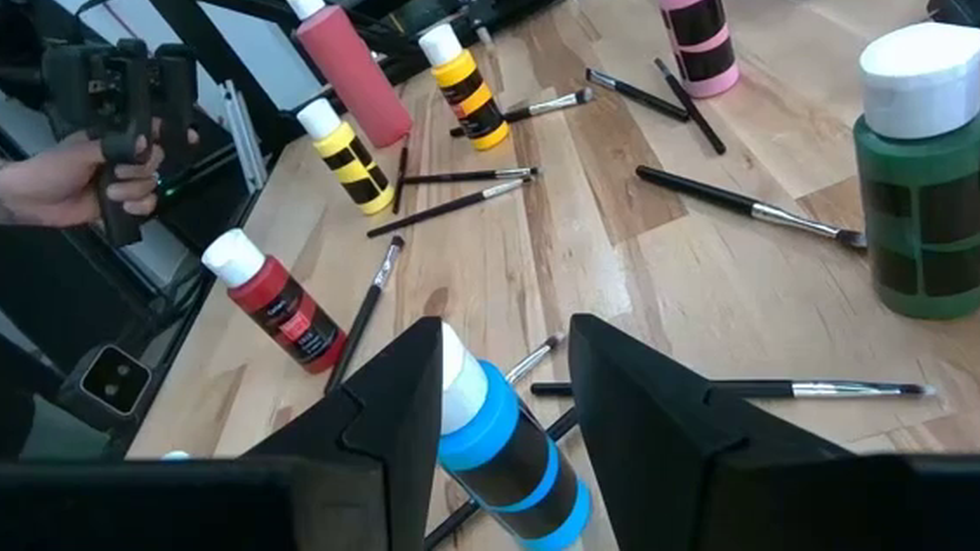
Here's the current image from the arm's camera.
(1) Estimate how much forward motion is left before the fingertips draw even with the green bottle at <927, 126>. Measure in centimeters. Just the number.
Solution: 6.2
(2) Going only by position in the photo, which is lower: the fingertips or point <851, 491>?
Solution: point <851, 491>
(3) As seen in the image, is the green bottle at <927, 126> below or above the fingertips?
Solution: above
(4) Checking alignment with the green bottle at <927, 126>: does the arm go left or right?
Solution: right
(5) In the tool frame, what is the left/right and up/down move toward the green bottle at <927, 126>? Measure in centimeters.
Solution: right 12.0, up 3.0
